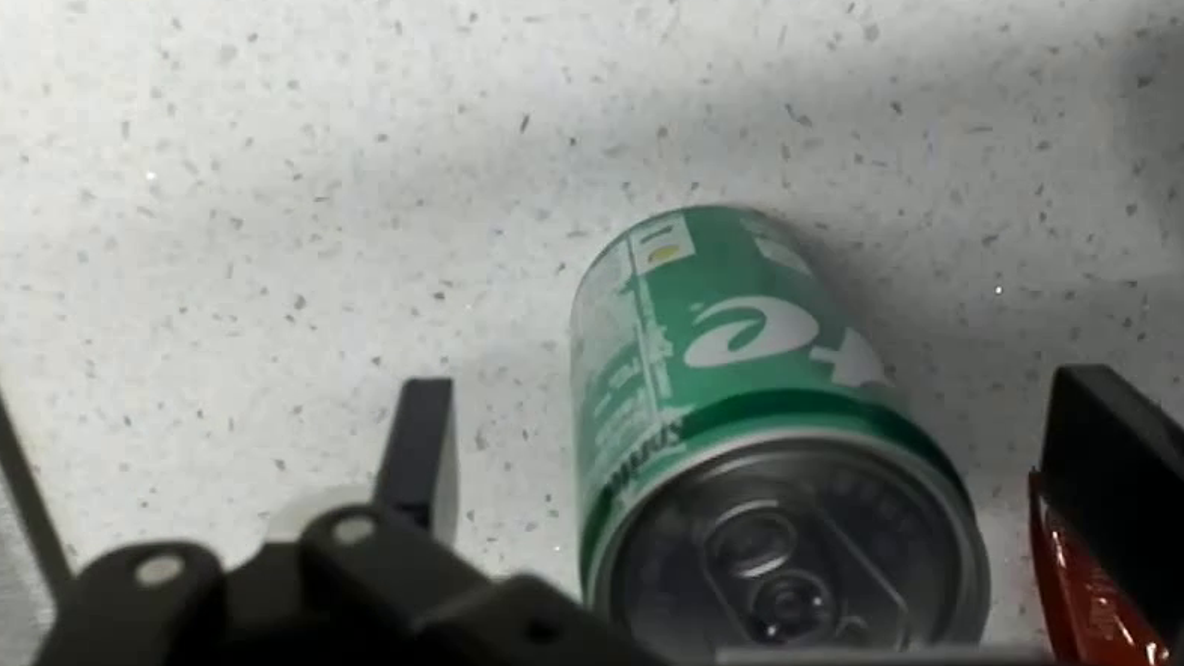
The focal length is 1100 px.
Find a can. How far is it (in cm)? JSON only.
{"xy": [772, 501], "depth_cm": 14.4}
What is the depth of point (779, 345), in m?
0.163
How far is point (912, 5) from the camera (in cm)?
22.3
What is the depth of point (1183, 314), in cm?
24.5
